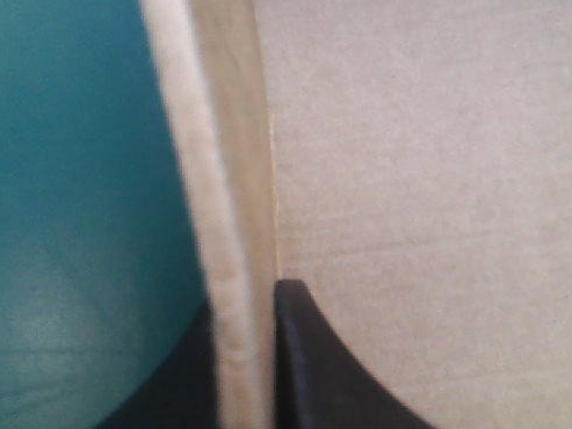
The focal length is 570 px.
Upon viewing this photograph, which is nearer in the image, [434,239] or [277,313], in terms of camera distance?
[277,313]

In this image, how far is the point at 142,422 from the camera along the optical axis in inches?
2.76

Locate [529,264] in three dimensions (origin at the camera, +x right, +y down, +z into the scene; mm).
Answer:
(62, 13, 153)

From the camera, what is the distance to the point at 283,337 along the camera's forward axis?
95 mm

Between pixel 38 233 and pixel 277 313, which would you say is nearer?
pixel 277 313

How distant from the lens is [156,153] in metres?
0.173

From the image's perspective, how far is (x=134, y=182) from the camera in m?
0.175

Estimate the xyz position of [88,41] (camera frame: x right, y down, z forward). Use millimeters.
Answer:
(-61, -54, 171)

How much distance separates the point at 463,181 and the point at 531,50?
0.037 metres

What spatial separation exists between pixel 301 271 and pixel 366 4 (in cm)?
7.2

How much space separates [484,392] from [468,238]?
41 mm

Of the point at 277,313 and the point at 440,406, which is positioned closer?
the point at 277,313

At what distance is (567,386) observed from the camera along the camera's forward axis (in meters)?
0.158

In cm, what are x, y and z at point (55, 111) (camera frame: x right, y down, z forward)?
(-7.2, -3.2, 17.4)

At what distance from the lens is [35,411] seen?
184 mm

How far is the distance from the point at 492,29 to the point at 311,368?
0.339ft

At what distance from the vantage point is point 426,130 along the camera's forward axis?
14.9 centimetres

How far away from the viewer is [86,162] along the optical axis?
0.176 meters

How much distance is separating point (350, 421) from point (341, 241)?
0.276 feet

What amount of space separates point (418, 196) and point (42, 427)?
0.446 ft

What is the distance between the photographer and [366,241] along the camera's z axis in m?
0.154
